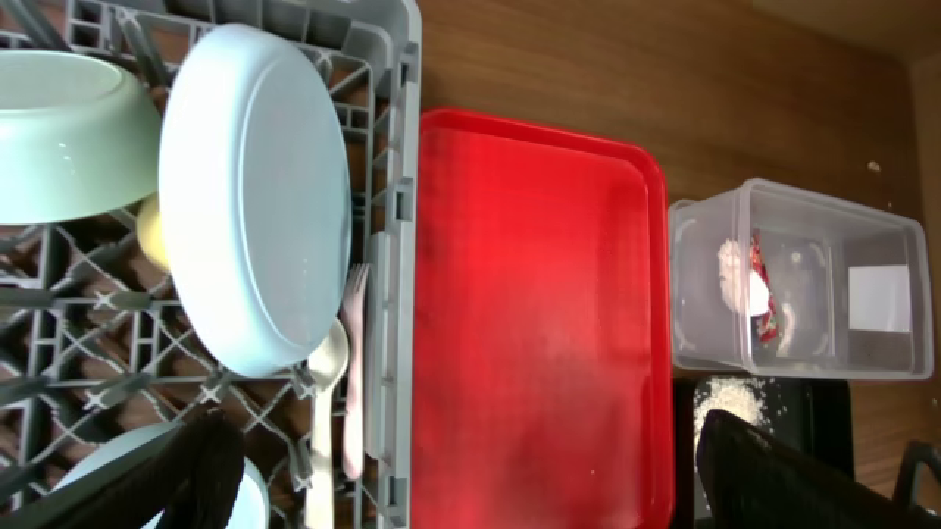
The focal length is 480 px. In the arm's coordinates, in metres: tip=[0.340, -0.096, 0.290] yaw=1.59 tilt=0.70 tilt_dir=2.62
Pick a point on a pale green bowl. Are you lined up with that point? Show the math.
Pale green bowl: pixel (80, 118)
Where the gripper would land if lowered straight down: (321, 356)
Error right in the image ~ -0.125 m
Error up in the image ~ 0.118 m
Image right, in the arm's axes = (cos(yaw), sin(yaw)) = (cos(1.59), sin(1.59)) = (-0.019, 1.000)
Image up, in the arm's axes = (-sin(yaw), cos(yaw)) = (-1.000, -0.019)
Move = error right * image right + error up * image up = -0.125 * (-0.019, 1.000) + 0.118 * (-1.000, -0.019) = (-0.116, -0.127) m
Goal = tip + move = (0.340, -0.096) + (-0.116, -0.127) = (0.224, -0.223) m
Distance to move = sqrt((-0.116)**2 + (-0.127)**2) = 0.172 m
Lined up (within 0.02 m)? 0.172 >= 0.02, so no
